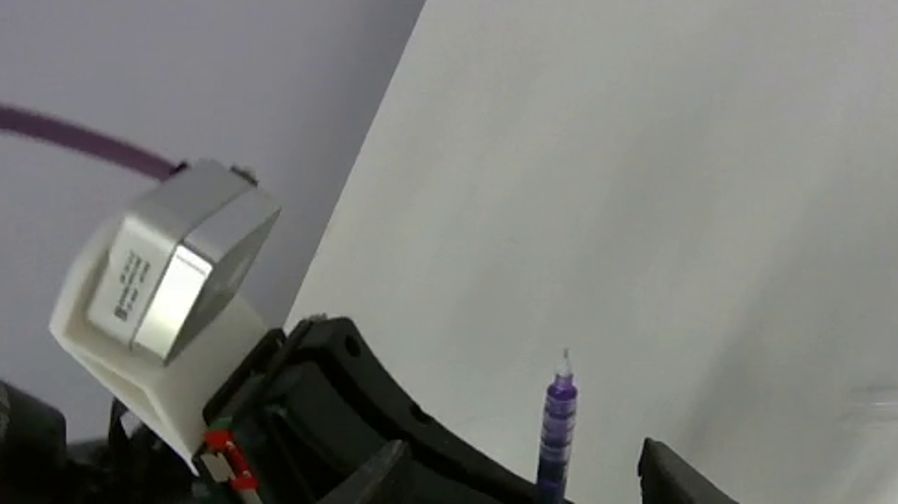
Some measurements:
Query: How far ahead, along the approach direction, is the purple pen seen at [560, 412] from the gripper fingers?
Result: 43 mm
